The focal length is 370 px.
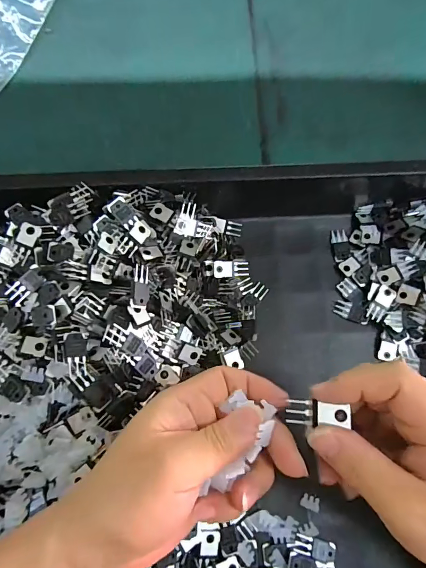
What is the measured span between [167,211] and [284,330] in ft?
0.522

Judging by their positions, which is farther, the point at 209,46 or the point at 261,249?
the point at 209,46

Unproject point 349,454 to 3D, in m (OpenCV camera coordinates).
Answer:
(0.070, 0.087, 0.188)

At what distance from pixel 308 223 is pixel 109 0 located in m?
0.388

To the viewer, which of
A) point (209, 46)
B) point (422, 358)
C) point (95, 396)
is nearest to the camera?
point (95, 396)

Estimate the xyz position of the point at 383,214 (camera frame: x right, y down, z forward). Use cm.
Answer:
(17.7, -7.2, 38.2)

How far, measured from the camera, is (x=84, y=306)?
28.5 cm

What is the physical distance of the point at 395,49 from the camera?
47.4 cm

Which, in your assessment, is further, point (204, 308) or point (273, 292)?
point (273, 292)

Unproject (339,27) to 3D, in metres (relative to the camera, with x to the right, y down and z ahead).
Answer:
(0.164, -0.333, 0.477)

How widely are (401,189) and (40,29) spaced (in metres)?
0.464

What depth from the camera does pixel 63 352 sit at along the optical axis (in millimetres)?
279

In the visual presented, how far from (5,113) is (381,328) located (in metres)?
0.468

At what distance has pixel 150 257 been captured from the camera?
31.1cm

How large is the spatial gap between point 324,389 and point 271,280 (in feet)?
0.594

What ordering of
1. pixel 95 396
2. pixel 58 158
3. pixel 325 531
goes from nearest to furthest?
pixel 95 396 < pixel 325 531 < pixel 58 158

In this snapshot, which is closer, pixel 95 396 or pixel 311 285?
pixel 95 396

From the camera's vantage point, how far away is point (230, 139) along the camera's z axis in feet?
1.378

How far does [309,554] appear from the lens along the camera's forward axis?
298 millimetres

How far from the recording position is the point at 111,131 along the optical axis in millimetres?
423

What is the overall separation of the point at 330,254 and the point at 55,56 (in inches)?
16.03

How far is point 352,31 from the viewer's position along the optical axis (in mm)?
481

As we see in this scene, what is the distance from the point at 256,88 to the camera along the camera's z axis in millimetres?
437
